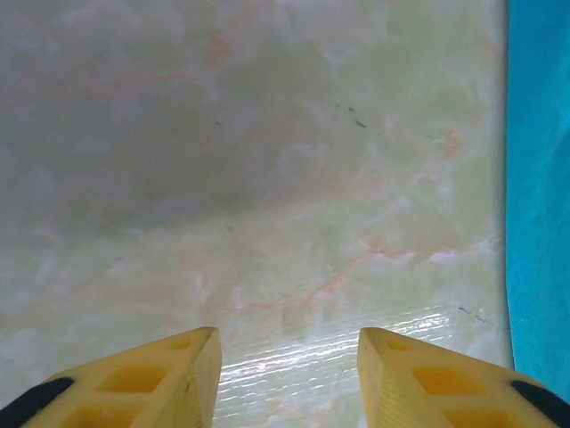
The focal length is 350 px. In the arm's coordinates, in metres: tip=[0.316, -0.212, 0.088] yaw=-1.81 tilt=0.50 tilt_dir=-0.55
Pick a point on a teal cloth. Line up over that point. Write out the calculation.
Teal cloth: at (539, 22)
Where the gripper would land: (264, 270)
Gap right in the picture ≈ 0.134 m
Gap up in the picture ≈ 0.122 m
Picture right, in the arm's axes = (cos(yaw), sin(yaw)) = (cos(-1.81), sin(-1.81)) = (-0.237, -0.972)
Picture up, in the arm's axes = (-sin(yaw), cos(yaw)) = (0.972, -0.237)
Move = gap right · picture right + gap up · picture up = 0.134 · (-0.237, -0.972) + 0.122 · (0.972, -0.237) = (0.087, -0.159) m
New position = tip + move = (0.316, -0.212) + (0.087, -0.159) = (0.403, -0.371) m
Length of the move = √(0.087² + (-0.159)²) = 0.181 m
Lined up before moving (within 0.02 m)? 0.181 ≥ 0.02, so no
